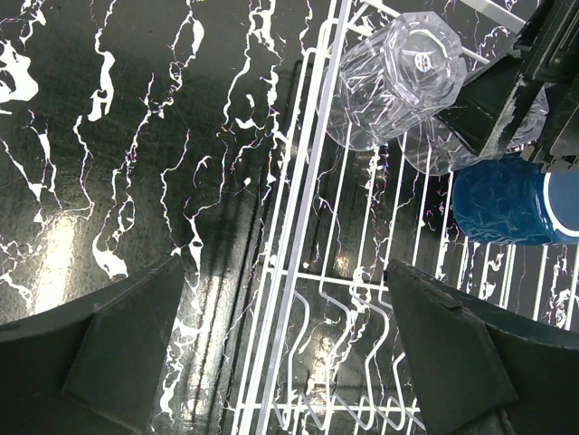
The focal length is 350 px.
how much to nudge the hand left or right for the dish rack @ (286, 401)
Answer: Left: 2 mm
